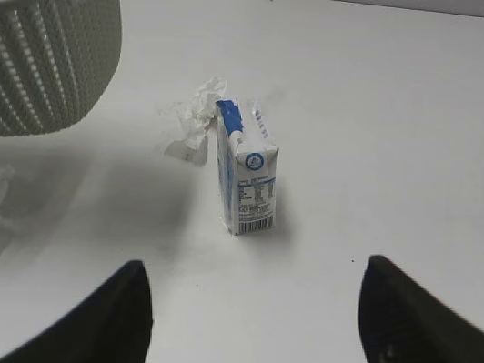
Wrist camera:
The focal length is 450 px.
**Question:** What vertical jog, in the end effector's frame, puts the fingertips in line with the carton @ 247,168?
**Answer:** 3.8 centimeters down

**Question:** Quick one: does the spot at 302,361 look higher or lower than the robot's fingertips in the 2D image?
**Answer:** lower

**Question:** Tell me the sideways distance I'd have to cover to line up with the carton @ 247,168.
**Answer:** 0.5 centimeters left

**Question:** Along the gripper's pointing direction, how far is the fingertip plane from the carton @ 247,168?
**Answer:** 20.3 centimeters

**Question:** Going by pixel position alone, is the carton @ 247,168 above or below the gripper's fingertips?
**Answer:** above

